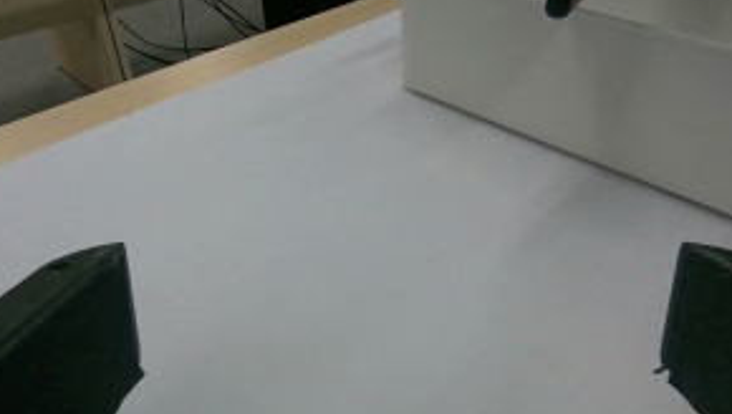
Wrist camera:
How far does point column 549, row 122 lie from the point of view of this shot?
361 mm from the camera.
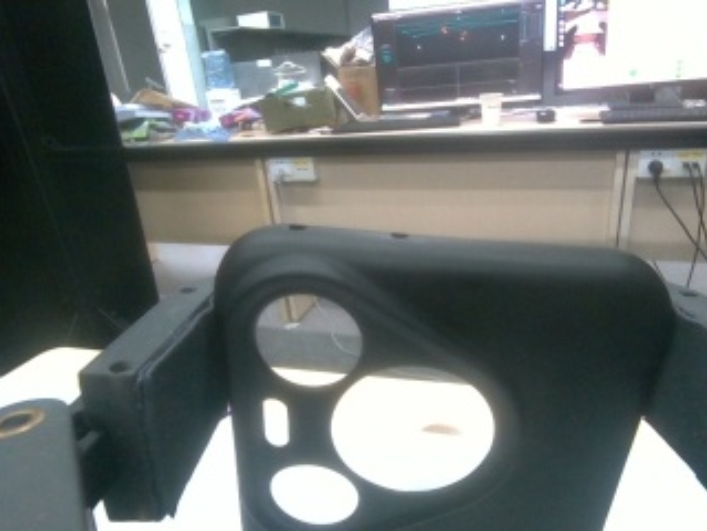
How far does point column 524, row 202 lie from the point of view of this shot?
1508 mm from the camera.
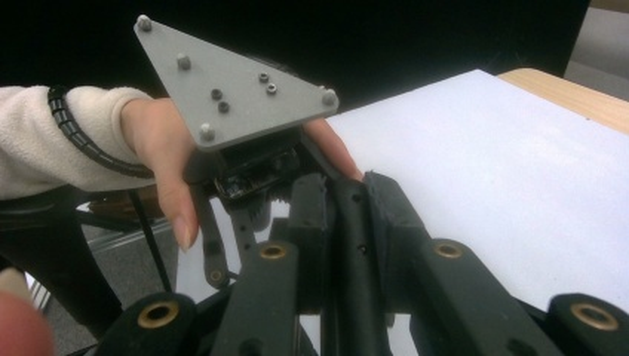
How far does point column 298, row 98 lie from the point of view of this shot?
144 mm from the camera.
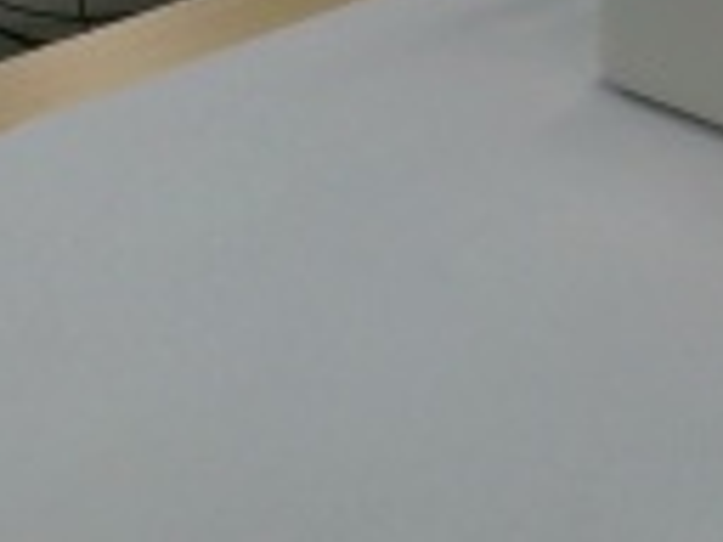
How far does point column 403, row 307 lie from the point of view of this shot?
340 mm from the camera.
